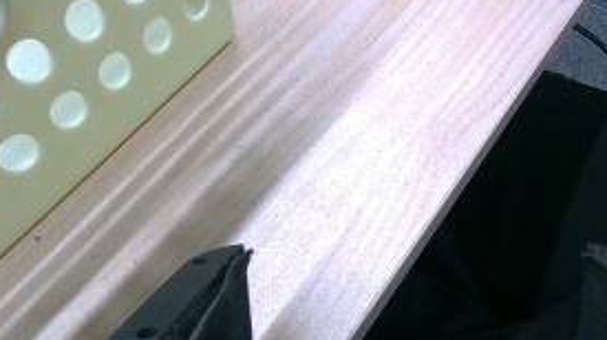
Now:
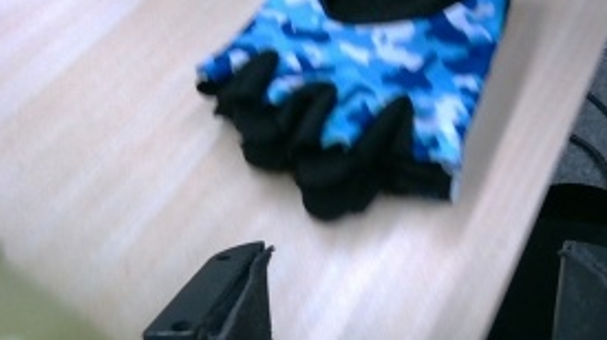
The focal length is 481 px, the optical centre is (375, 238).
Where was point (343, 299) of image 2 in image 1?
[427, 20]
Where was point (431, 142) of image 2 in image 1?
out of view
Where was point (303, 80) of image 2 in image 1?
out of view
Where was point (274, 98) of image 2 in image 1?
out of view
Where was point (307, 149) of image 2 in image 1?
out of view
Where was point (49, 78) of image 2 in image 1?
out of view
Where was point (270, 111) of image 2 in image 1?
out of view
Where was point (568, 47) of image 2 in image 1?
out of view
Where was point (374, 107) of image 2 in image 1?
out of view
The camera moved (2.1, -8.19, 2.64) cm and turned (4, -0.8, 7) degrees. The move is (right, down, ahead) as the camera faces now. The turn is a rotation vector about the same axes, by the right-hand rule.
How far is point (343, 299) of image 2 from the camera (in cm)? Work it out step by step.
Match in image 1: (427, 20)
Lens distortion: small
With the camera's turn undone = (427, 20) rotated by (-4, 0.8, -7) degrees = (408, 54)
Disparity in y = 54 − 299 = -245 px
Pixels from centre = 54 − 238 = -184 px
Depth = (focal length × move down − pixels from centre × move ahead) / disparity = (481 × (-8.19) − (-184) × 2.64) / (-245) = (-3939.39 − (-485.76)) / (-245) = -3453.63 / (-245) = 14.1 cm
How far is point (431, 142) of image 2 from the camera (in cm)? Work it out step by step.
Match in image 1: out of view, so can't triangulate
Depth ≈ 13.8 cm
